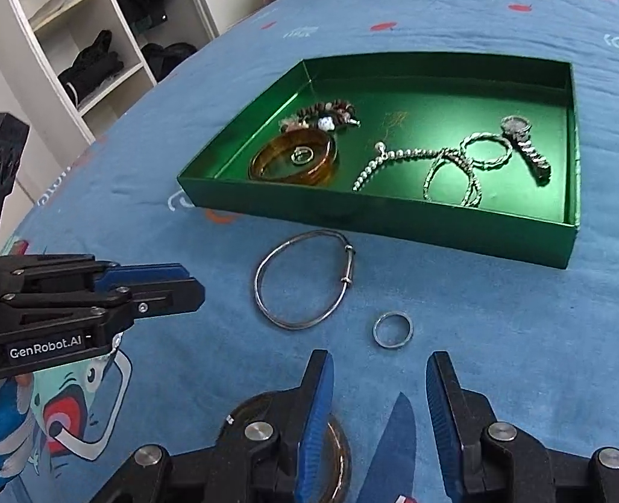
Input: 20 centimeters: is the surface at (222, 165) farther than that from the camera?
Output: Yes
Input: Please tell me the depth of the surface at (233, 468) as seen from the camera. Give it in centimetres. Number only.
Output: 6.7
Input: Does the surface at (421, 187) appear deeper in the image than the surface at (600, 432)?
Output: Yes
Input: What's the distance to the surface at (311, 175) from the camera position? Give it in centimetres. Number only.
Output: 27.8
Input: Find the distance between the surface at (562, 174) and the camera. Give it in centimetres. Number only.
Output: 20.9
Input: Report the depth value at the surface at (554, 445). Give it in centimetres. Number only.
Output: 12.0
